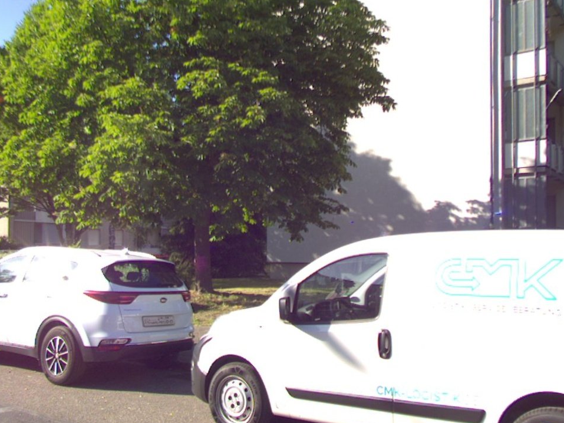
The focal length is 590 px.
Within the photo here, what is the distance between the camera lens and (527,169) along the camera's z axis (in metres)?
18.3

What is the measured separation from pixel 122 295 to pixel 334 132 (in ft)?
27.1

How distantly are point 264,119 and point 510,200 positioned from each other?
35.2ft

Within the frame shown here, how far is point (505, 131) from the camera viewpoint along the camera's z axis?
19.0 meters

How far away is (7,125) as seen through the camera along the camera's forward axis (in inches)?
744

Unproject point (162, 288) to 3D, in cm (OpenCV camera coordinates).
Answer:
(-147, 92, 716)

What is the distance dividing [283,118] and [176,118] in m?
2.38

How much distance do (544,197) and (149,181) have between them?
12.2 m

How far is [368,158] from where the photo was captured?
2108 cm

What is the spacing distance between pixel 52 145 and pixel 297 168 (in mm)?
5772

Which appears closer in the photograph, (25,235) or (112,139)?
(112,139)

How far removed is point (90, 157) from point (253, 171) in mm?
3953

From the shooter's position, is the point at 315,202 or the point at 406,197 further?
the point at 406,197

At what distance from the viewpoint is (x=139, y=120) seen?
35.4 ft

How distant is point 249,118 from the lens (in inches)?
439

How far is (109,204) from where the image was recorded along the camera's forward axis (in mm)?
12522

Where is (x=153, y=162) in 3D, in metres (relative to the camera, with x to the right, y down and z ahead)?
(-2.80, -1.02, 12.66)

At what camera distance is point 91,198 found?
12553mm

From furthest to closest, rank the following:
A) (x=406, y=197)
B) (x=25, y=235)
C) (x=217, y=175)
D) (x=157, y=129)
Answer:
(x=25, y=235)
(x=406, y=197)
(x=217, y=175)
(x=157, y=129)

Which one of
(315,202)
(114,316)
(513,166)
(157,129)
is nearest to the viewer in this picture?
(114,316)

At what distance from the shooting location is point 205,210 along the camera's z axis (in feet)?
39.3

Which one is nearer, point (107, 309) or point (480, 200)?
point (107, 309)

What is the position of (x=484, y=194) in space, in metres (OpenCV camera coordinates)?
(6.29, -0.52, 18.80)
